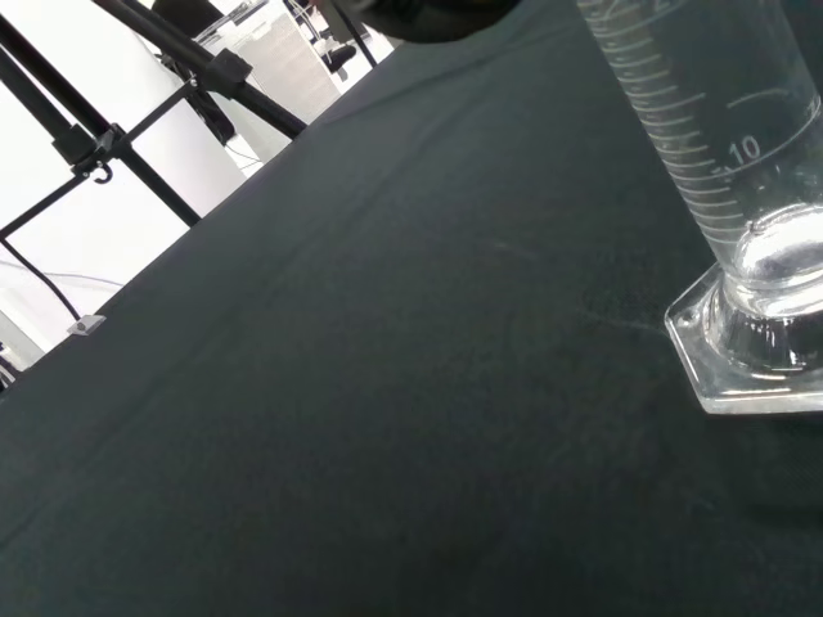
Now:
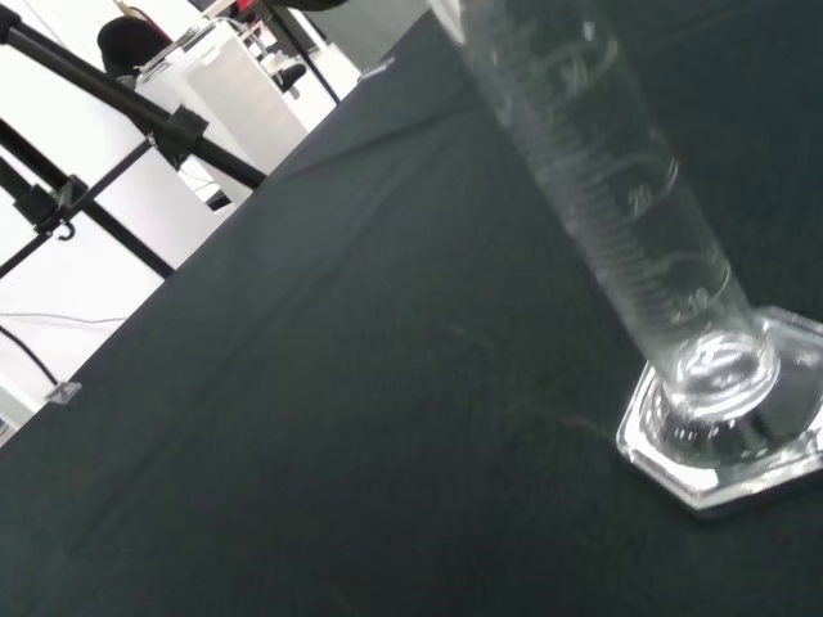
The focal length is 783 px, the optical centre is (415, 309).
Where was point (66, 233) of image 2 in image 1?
[103, 176]
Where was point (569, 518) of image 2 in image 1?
[618, 421]
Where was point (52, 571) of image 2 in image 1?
[54, 487]
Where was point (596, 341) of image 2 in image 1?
[657, 245]
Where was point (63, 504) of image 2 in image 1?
[73, 425]
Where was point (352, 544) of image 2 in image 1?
[369, 453]
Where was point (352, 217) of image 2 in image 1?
[392, 152]
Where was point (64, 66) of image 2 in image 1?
[109, 0]
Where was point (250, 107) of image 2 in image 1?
[297, 84]
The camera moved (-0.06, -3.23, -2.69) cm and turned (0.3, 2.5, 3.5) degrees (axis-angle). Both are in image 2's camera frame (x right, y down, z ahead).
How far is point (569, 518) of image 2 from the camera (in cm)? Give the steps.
Match in image 1: (618, 421)
Lens distortion: small
Without the rotation = (618, 421) rotated by (-0.3, -2.5, -3.5) degrees = (589, 413)
Disparity in y = 413 − 518 = -105 px
Pixels from centre = 413 − 309 = 104 px
Depth = (focal length × move down − pixels from centre × move ahead) ÷ disparity = (783 × (-3.23) − 104 × (-2.69)) ÷ (-105) = (-2529.09 − (-279.76)) ÷ (-105) = -2249.33 ÷ (-105) = 21.4 cm
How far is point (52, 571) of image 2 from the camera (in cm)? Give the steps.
Match in image 1: (54, 487)
Lens distortion: small
Without the rotation = (54, 487) rotated by (-0.3, -2.5, -3.5) degrees = (23, 518)
Disparity in y = 518 − 571 = -53 px
Pixels from centre = 518 − 309 = 209 px
Depth = (focal length × move down − pixels from centre × move ahead) ÷ disparity = (783 × (-3.23) − 209 × (-2.69)) ÷ (-53) = (-2529.09 − (-562.21)) ÷ (-53) = -1966.88 ÷ (-53) = 37.1 cm
